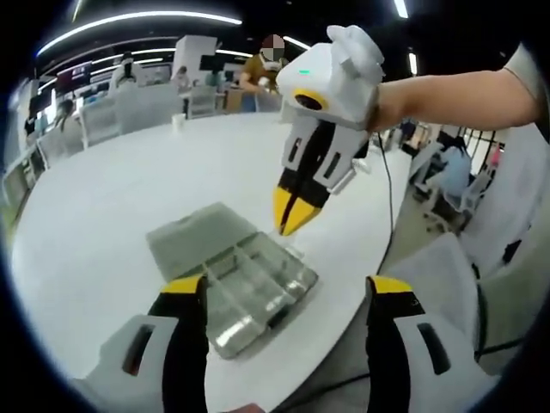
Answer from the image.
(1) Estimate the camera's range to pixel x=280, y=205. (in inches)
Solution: about 7.5in
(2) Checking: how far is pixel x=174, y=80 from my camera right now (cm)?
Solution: about 246.1cm
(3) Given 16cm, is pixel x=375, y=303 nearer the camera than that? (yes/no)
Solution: yes
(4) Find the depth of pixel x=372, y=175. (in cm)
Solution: about 67.2cm
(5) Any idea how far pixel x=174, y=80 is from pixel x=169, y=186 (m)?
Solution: about 3.548m
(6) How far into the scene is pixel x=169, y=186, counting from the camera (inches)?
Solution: about 15.5in
